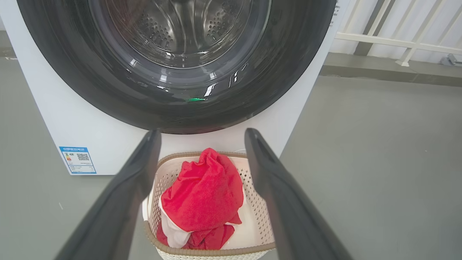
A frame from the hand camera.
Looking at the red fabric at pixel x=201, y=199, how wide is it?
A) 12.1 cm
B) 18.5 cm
B
